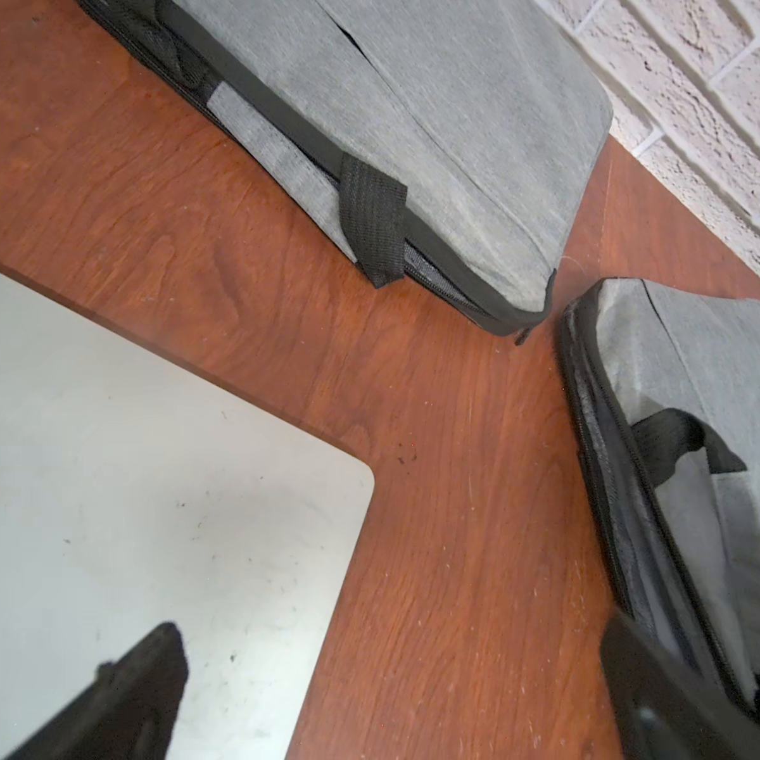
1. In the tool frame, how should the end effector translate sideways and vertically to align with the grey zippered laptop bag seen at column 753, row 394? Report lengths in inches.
Right: 11.2 in and down: 2.8 in
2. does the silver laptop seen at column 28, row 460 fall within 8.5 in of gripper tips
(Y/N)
Y
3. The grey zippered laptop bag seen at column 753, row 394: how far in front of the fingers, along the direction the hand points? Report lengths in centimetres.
24.0 cm
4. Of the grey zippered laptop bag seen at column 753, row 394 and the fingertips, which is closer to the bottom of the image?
The fingertips
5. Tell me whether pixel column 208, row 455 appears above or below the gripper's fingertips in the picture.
Above
